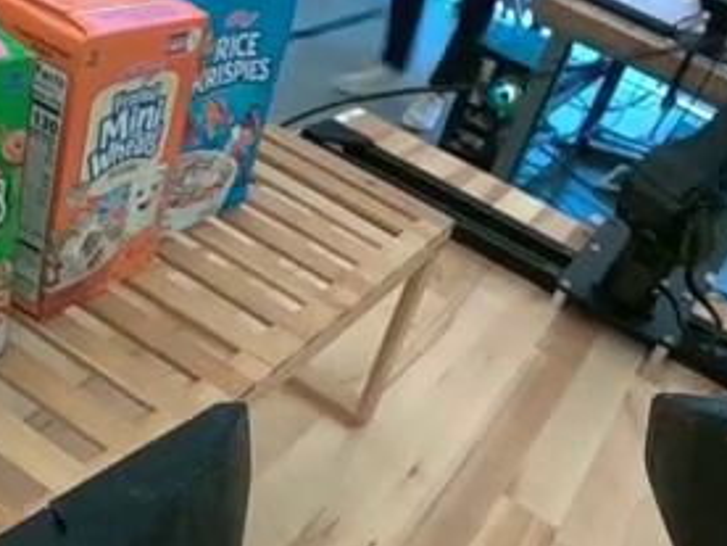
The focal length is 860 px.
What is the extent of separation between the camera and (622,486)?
0.637 meters

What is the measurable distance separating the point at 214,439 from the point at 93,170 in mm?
242

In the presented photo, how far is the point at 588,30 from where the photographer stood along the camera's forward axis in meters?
1.900

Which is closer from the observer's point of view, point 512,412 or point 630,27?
point 512,412

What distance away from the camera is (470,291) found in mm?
799

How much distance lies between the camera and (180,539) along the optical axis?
0.262 feet

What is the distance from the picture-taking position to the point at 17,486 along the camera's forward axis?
27.8 centimetres

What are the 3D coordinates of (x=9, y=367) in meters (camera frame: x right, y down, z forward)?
(-0.131, 0.035, 0.314)

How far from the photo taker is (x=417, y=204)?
20.52 inches

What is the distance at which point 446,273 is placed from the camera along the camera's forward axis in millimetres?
814

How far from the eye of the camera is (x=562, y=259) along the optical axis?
0.874 meters

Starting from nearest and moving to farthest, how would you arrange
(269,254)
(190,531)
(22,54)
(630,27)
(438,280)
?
(190,531)
(22,54)
(269,254)
(438,280)
(630,27)

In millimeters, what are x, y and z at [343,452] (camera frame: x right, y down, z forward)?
(-13, 122, 580)

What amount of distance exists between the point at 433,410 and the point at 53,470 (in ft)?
1.278

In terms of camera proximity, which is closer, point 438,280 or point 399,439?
point 399,439

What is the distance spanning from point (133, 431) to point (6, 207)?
9.3 centimetres

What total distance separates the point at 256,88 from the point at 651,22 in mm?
1698

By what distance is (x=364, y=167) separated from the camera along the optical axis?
913mm

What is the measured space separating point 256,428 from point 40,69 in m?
0.338

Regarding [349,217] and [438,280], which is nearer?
[349,217]

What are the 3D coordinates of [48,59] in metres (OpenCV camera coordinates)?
(-0.103, -0.070, 0.280)

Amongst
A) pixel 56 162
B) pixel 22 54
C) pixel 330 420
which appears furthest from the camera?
pixel 330 420

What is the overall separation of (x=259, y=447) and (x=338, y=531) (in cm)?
7.8
